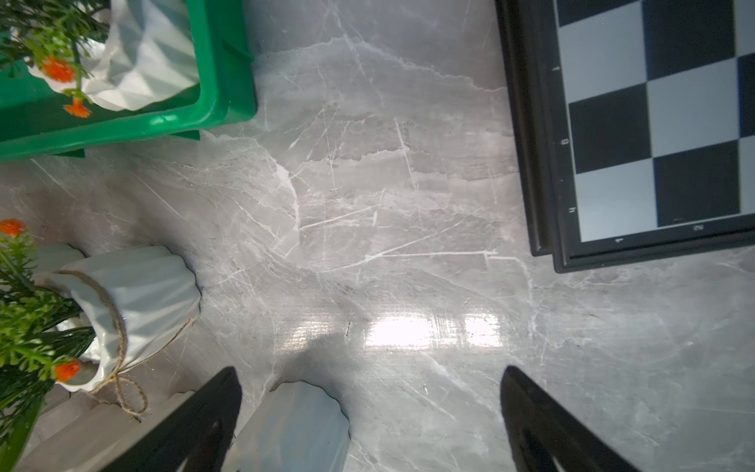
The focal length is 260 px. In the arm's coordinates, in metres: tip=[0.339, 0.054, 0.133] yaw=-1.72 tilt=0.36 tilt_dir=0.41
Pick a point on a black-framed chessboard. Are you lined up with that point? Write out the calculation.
Black-framed chessboard: at (630, 77)
Where the gripper would land: (401, 273)
Offset right in the image ≈ 0.116 m
Offset up in the image ≈ 0.116 m
Image right, in the arm's axes = (cos(yaw), sin(yaw)) = (cos(-1.72), sin(-1.72)) = (-0.149, -0.989)
Image up, in the arm's axes = (-sin(yaw), cos(yaw)) = (0.989, -0.149)
Move = offset right × image right + offset up × image up = 0.116 × (-0.149, -0.989) + 0.116 × (0.989, -0.149) = (0.097, -0.132) m
Goal = tip + move = (0.339, 0.054) + (0.097, -0.132) = (0.436, -0.078) m
Length of the move = √(0.097² + (-0.132)²) = 0.164 m
Lined up (within 0.02 m)? 0.164 ≥ 0.02, so no
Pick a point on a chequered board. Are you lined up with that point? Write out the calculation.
Chequered board: at (659, 59)
Where the gripper would land: (401, 273)
Offset right in the image ≈ 0.127 m
Offset up in the image ≈ 0.123 m
Image right, in the arm's axes = (cos(yaw), sin(yaw)) = (cos(-1.72), sin(-1.72)) = (-0.149, -0.989)
Image up, in the arm's axes = (-sin(yaw), cos(yaw)) = (0.989, -0.149)
Move = offset right × image right + offset up × image up = 0.127 × (-0.149, -0.989) + 0.123 × (0.989, -0.149) = (0.103, -0.144) m
Goal = tip + move = (0.339, 0.054) + (0.103, -0.144) = (0.442, -0.090) m
Length of the move = √(0.103² + (-0.144)²) = 0.177 m
Lined up (within 0.02 m)? 0.177 ≥ 0.02, so no
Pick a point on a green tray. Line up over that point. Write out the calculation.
Green tray: at (221, 104)
Where the gripper would land: (401, 273)
Offset right in the image ≈ -0.103 m
Offset up in the image ≈ 0.109 m
Image right, in the arm's axes = (cos(yaw), sin(yaw)) = (cos(-1.72), sin(-1.72)) = (-0.149, -0.989)
Image up, in the arm's axes = (-sin(yaw), cos(yaw)) = (0.989, -0.149)
Move = offset right × image right + offset up × image up = -0.103 × (-0.149, -0.989) + 0.109 × (0.989, -0.149) = (0.123, 0.086) m
Goal = tip + move = (0.339, 0.054) + (0.123, 0.086) = (0.462, 0.140) m
Length of the move = √(0.123² + 0.086²) = 0.150 m
Lined up before moving (within 0.02 m)? 0.150 ≥ 0.02, so no
